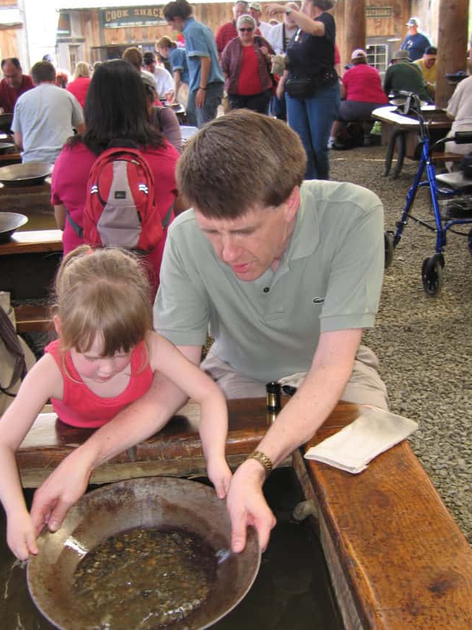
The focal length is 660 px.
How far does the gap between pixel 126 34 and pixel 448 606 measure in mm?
16849

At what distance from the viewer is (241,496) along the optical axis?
1349 mm

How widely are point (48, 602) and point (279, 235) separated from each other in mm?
945

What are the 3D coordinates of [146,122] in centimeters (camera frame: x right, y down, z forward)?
(-41, -88, 302)

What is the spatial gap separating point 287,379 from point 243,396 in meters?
0.18

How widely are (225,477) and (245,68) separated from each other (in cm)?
670

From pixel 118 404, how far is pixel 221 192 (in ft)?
2.12

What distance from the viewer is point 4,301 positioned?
257 cm

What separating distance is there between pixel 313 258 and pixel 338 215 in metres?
0.13

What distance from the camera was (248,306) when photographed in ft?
6.00

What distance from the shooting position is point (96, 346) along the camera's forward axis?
4.90 ft

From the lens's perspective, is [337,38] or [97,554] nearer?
[97,554]

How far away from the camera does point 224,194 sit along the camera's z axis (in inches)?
56.0

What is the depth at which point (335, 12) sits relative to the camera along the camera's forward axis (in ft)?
50.8

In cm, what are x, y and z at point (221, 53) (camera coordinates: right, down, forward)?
(-18, -323, 818)

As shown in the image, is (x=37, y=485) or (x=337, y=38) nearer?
(x=37, y=485)

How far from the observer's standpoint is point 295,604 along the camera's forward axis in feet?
4.67

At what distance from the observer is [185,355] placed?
1795 mm

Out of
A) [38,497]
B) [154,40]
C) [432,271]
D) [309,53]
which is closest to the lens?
[38,497]

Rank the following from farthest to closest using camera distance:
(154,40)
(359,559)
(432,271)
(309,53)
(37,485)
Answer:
1. (154,40)
2. (309,53)
3. (432,271)
4. (37,485)
5. (359,559)

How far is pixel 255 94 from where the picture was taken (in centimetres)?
751

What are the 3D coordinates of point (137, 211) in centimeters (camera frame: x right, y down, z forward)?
(-42, -44, 278)

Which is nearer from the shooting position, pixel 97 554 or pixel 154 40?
pixel 97 554
